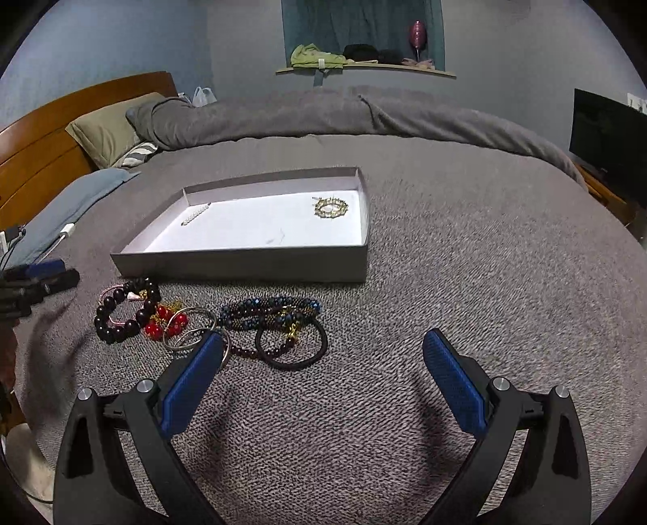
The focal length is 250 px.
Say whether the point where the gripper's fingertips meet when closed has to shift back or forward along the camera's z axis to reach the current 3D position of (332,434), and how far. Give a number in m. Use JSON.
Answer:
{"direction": "back", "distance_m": 0.023}

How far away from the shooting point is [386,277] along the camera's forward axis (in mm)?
201

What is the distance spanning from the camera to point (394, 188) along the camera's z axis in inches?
13.43

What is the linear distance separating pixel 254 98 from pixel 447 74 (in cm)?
172.4

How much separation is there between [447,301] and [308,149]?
1.686ft

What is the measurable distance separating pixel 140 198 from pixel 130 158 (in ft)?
1.964

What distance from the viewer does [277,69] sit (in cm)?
174.0

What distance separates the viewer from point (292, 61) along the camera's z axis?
1.661 meters

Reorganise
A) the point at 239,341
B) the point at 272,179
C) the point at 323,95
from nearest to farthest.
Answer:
the point at 239,341, the point at 272,179, the point at 323,95

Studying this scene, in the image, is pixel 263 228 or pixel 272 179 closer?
pixel 263 228

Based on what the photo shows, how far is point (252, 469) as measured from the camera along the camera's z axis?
95 mm

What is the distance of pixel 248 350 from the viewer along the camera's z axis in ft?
0.514

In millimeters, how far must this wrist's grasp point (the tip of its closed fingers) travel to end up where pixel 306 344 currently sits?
36

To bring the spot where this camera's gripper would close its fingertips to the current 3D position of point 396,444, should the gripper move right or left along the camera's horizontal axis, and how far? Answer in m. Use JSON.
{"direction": "right", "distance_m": 0.037}

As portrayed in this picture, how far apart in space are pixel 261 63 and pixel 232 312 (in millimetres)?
2485

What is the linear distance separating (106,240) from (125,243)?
0.544ft

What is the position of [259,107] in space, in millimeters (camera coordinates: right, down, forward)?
(-236, -599, 791)

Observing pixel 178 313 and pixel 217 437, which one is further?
pixel 178 313

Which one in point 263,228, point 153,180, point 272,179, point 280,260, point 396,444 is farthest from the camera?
point 153,180

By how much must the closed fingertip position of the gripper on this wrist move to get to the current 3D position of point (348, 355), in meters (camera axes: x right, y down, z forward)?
(0.016, 0.019, 0.018)

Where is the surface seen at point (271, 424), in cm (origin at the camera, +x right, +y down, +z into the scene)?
(-2.6, 8.6, 11.2)

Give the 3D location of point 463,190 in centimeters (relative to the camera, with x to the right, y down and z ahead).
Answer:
(22.1, -11.6, 32.9)

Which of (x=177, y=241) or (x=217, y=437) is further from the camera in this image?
(x=177, y=241)

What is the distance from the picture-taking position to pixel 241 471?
0.309 feet

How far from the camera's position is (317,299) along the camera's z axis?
0.632 feet

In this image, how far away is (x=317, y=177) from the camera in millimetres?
338

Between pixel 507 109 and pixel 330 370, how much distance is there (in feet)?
8.936
